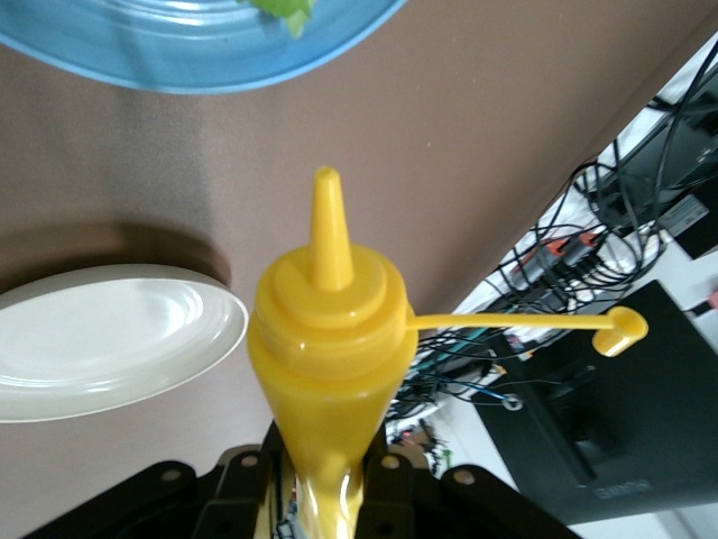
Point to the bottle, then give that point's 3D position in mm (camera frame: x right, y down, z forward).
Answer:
(327, 338), at (-7, 14, 88)

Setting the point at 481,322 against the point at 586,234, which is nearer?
the point at 481,322

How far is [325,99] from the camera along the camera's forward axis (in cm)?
24.2

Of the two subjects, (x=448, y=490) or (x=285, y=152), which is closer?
(x=448, y=490)

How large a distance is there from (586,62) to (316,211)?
0.32m

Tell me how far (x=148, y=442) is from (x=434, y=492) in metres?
0.60

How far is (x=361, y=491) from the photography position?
0.428 feet

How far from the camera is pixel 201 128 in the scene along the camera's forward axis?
0.729ft

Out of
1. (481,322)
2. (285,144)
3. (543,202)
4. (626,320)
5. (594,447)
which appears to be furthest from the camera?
(594,447)

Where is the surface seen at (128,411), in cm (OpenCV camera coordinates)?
(-25.9, 15.5, 47.7)

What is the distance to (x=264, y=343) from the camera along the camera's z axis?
0.10 m

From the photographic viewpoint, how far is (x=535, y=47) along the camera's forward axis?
0.28 m

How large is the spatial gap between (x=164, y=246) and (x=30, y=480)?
44.3 centimetres

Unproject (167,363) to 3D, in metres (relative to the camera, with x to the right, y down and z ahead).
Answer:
(-0.177, 0.084, 0.395)

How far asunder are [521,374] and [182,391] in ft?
1.94

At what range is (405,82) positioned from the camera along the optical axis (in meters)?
0.26

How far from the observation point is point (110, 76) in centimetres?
15.6

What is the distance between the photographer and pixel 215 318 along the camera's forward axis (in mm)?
364
